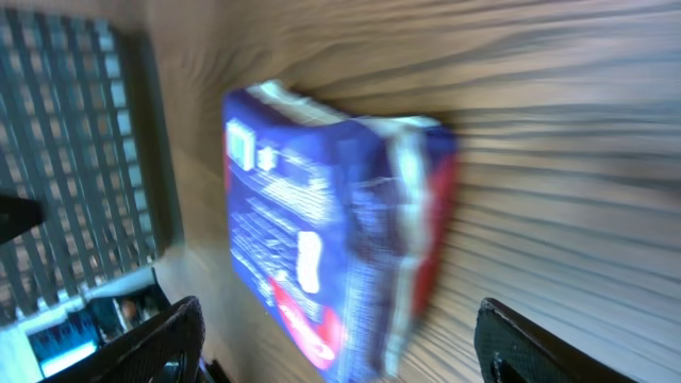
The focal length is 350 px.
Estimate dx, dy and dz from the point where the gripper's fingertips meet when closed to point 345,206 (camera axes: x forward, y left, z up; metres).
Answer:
(0.034, -0.003, 0.029)

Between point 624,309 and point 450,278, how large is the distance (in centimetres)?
6.6

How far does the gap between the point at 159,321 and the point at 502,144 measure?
126 mm

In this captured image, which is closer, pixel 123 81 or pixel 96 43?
pixel 96 43

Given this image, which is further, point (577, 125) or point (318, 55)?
point (318, 55)

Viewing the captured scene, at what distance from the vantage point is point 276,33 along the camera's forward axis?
22.9 centimetres

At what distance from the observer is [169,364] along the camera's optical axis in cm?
7.8

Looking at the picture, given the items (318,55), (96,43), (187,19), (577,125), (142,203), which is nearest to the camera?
(577,125)

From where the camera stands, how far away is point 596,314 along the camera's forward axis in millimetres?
120

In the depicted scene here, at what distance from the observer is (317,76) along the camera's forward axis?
207mm

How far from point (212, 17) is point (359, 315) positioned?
281 mm

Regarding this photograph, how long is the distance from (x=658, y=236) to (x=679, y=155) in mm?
25

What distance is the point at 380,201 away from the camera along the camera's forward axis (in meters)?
0.128

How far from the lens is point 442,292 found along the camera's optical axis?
0.171 meters

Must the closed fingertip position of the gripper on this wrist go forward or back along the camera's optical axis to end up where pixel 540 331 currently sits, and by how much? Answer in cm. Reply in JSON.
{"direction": "back", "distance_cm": 2.3}

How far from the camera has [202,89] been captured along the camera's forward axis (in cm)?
35.0

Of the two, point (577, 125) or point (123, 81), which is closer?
point (577, 125)

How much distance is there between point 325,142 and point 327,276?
0.183ft

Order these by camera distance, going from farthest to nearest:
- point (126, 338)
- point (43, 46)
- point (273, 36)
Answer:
point (43, 46) > point (273, 36) > point (126, 338)

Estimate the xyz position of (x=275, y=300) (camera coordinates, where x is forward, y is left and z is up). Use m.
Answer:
(0.188, 0.034, -0.060)

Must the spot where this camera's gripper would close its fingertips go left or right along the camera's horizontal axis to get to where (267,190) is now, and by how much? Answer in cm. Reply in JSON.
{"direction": "left", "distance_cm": 3.3}

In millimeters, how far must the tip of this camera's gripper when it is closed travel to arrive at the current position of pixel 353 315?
51

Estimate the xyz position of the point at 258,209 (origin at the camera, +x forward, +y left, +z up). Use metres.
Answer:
(0.178, 0.041, -0.010)

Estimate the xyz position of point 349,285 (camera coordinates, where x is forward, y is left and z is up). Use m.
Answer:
(0.138, -0.005, -0.038)

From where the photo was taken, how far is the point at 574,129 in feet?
0.370

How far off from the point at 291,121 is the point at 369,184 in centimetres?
5.2

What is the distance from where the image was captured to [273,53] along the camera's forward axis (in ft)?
0.777
